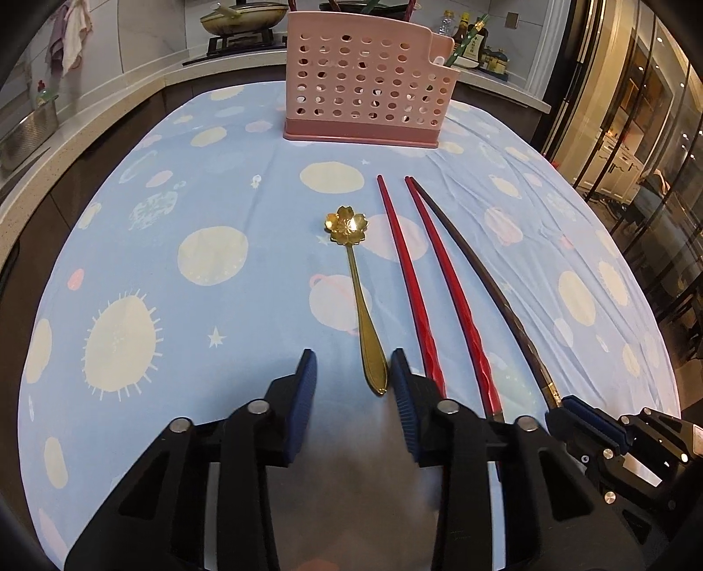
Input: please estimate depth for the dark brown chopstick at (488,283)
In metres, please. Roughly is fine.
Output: 0.17 metres.
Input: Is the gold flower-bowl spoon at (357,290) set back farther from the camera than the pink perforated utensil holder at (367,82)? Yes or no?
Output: No.
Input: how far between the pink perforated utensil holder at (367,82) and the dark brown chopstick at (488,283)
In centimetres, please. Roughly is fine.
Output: 22 centimetres.
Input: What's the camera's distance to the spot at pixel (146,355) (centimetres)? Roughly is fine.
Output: 11 centimetres.
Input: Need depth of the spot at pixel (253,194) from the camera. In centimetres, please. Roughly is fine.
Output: 19 centimetres.
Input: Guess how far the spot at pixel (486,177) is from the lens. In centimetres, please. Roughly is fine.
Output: 26 centimetres.
